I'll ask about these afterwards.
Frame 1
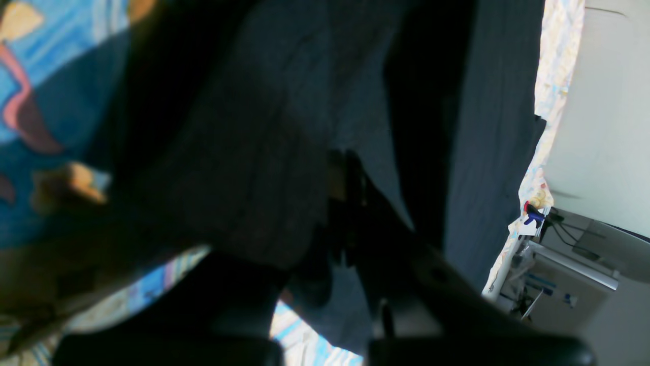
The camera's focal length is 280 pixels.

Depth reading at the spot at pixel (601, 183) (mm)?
805 mm
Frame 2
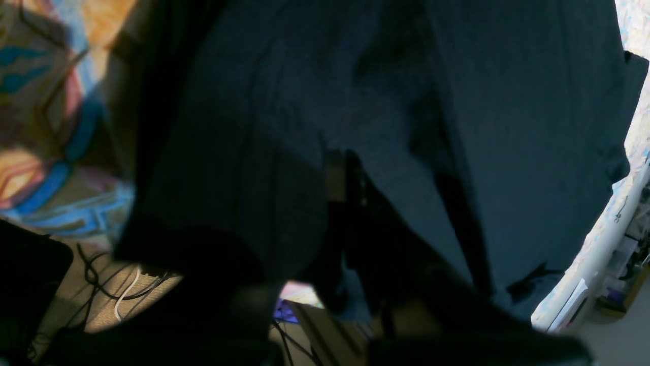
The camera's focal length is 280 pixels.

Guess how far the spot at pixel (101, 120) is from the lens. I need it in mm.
86 mm
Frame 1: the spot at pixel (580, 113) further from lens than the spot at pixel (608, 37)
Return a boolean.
true
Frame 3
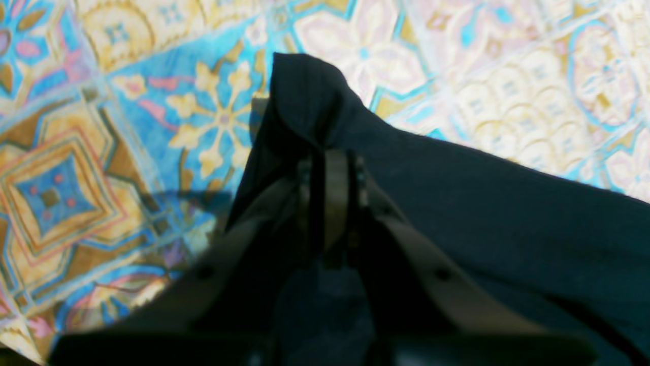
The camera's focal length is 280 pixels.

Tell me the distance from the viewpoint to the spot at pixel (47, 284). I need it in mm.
136 mm
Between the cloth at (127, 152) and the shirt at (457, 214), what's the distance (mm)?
186 mm
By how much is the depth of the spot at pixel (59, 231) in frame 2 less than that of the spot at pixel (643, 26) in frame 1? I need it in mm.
496 mm
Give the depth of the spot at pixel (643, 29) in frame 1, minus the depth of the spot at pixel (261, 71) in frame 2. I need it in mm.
497 mm
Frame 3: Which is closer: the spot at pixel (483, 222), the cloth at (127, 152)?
the cloth at (127, 152)
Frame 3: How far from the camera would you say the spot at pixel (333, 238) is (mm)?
99 mm
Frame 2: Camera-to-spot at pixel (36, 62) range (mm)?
74 mm
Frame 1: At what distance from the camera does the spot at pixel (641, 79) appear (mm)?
633 mm
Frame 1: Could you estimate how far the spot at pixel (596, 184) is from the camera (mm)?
819 mm
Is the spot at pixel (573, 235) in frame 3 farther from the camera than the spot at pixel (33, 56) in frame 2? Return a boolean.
true
